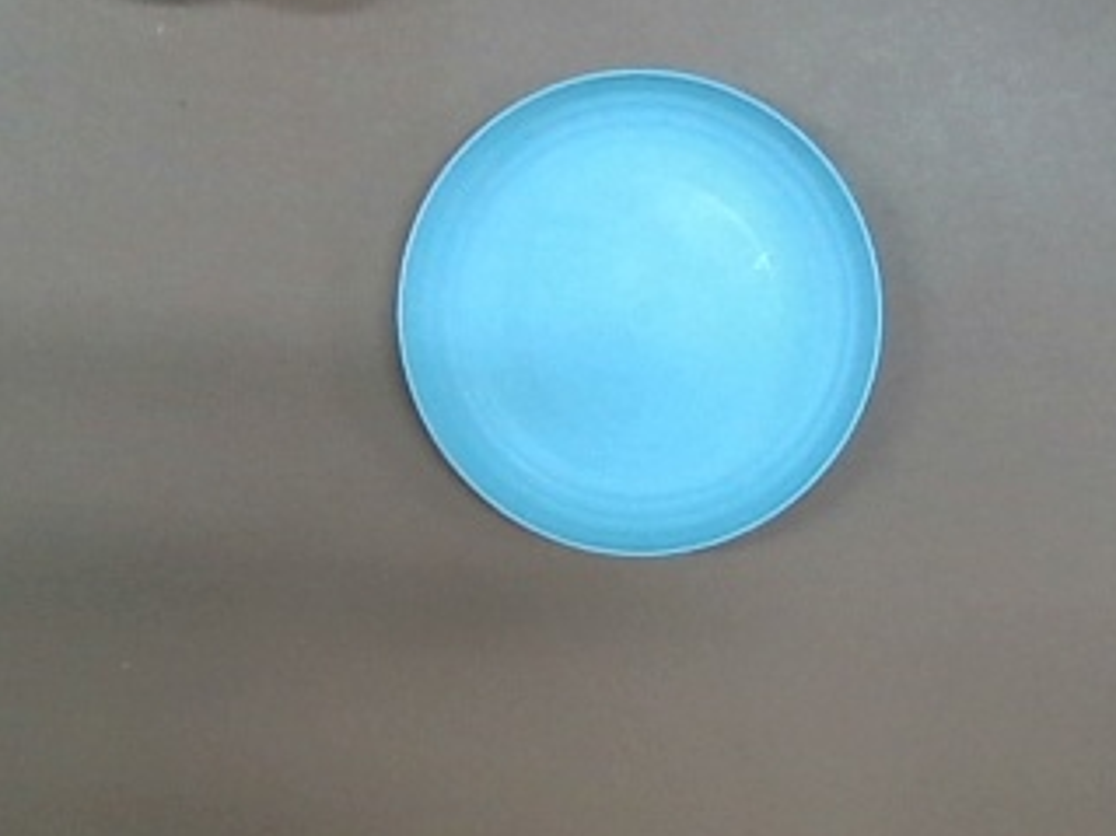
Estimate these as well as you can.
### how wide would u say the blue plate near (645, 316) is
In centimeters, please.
20.5 cm

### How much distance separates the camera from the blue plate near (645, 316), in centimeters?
57.7 cm

